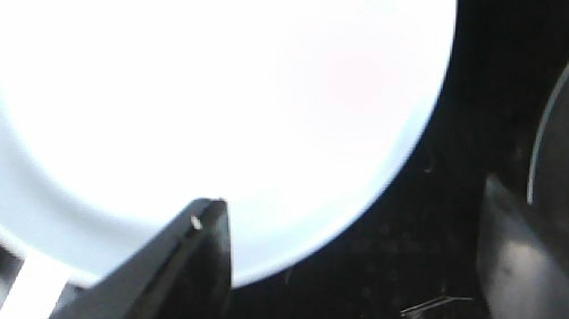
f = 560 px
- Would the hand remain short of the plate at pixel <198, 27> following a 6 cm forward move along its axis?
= yes
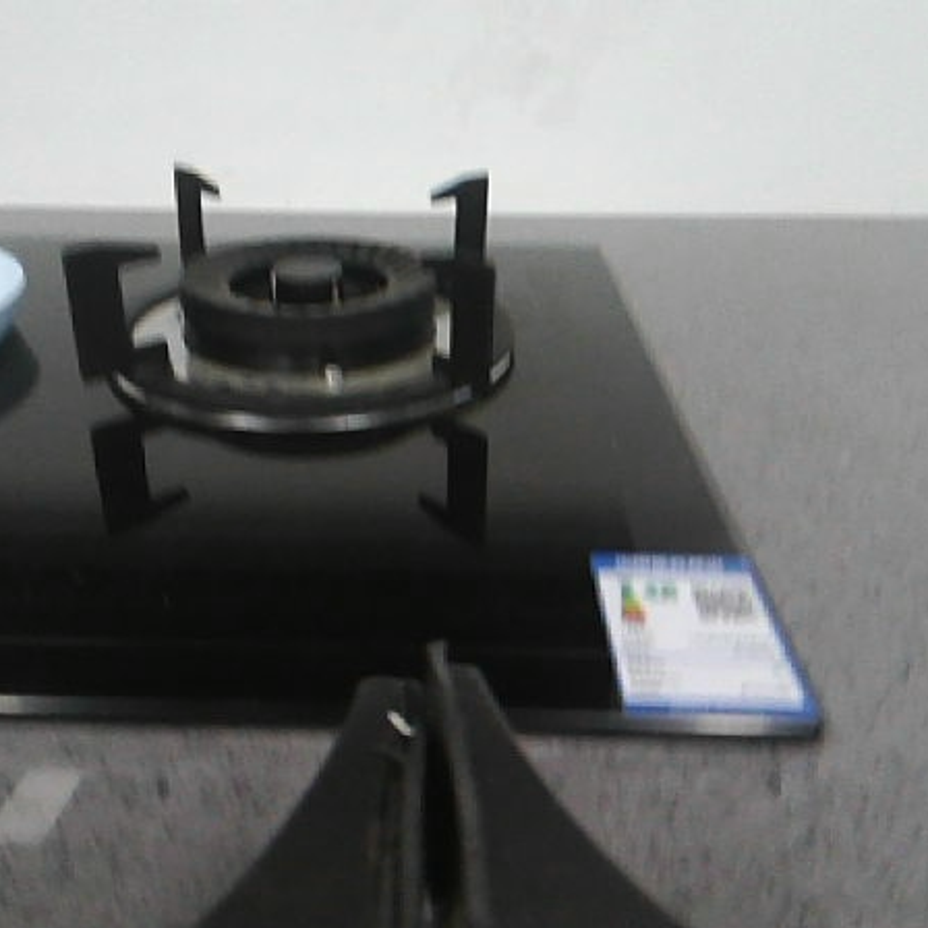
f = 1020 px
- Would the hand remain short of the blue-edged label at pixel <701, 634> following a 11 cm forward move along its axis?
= yes
